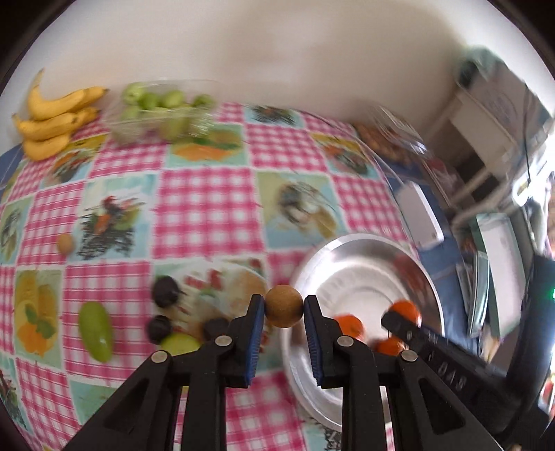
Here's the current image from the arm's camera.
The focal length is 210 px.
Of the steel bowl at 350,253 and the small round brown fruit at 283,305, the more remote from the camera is the steel bowl.
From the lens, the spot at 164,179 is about 23.4 centimetres away.
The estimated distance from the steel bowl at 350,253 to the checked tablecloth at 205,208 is 18.0 centimetres.
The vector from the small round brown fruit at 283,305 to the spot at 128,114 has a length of 36.9 centimetres.
